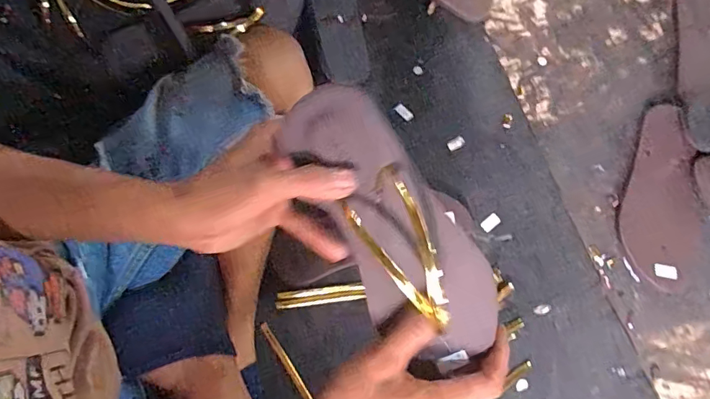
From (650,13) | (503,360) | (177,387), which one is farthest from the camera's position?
(650,13)

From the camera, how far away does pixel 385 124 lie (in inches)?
13.21

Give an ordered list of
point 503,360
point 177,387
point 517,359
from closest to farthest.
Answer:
point 503,360 → point 177,387 → point 517,359

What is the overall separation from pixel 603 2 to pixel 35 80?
802 millimetres

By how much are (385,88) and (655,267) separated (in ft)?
1.353

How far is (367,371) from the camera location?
1.115 feet

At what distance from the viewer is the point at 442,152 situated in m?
0.634

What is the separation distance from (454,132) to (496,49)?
0.150 m

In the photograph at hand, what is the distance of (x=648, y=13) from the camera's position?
70.2cm

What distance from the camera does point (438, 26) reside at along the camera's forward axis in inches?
26.75

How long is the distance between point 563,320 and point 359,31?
1.501 feet

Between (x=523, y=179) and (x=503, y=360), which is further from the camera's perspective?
(x=523, y=179)

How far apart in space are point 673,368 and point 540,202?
0.809 ft

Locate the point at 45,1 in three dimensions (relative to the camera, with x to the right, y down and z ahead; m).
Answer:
(-0.371, -0.238, 0.568)

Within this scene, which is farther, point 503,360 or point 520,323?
point 520,323

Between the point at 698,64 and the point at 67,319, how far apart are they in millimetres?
820

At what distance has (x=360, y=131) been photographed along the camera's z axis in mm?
332

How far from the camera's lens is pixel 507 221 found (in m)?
0.607

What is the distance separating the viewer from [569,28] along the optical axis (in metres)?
0.695

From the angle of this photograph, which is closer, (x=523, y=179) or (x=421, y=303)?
(x=421, y=303)

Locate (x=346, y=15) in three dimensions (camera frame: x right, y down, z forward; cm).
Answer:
(-1.1, -25.1, 64.3)

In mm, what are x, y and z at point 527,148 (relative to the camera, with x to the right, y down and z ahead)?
(232, -69, 639)

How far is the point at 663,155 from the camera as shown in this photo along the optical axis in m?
0.625
